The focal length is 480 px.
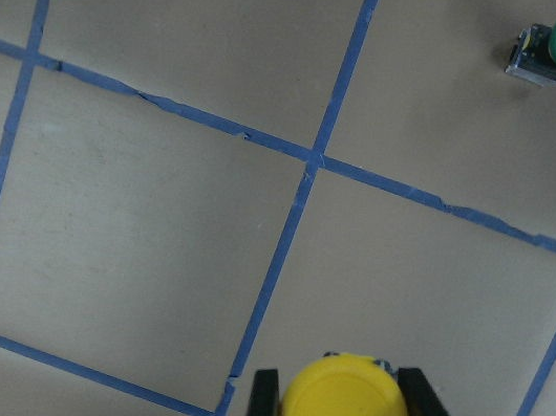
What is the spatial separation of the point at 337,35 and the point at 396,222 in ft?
0.50

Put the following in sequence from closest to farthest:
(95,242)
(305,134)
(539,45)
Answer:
1. (539,45)
2. (305,134)
3. (95,242)

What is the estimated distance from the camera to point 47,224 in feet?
1.36

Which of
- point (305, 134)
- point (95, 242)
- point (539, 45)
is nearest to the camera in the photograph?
point (539, 45)

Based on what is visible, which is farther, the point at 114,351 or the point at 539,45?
the point at 114,351

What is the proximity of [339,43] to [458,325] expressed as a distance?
24.7cm

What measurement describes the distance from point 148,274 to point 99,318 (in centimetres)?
6.0

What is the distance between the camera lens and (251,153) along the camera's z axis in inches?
15.39

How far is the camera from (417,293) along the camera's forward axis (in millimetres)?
393

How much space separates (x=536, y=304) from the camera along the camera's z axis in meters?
0.38

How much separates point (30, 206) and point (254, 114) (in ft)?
0.66

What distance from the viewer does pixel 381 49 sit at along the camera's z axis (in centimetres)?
37.1

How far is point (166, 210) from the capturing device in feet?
1.32

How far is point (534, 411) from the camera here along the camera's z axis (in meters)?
0.40

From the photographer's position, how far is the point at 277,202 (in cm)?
39.4

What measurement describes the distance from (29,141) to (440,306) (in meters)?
0.36

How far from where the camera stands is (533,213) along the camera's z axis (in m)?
0.38

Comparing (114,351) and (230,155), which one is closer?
(230,155)

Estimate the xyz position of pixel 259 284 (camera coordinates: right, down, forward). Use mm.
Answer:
(-15, 64, 405)

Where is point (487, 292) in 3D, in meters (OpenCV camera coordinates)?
(0.171, 0.070, 0.387)

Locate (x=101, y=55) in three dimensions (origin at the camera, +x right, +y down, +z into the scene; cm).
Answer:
(-13.8, -12.0, 39.2)

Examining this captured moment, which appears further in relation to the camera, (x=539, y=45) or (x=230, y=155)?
(x=230, y=155)

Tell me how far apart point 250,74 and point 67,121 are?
15.2 centimetres
